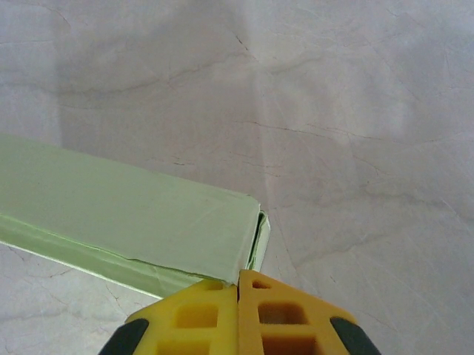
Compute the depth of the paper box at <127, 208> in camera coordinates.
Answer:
4.0 inches
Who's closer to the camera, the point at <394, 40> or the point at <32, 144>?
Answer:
the point at <32, 144>
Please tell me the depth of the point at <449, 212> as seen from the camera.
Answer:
7.5 inches
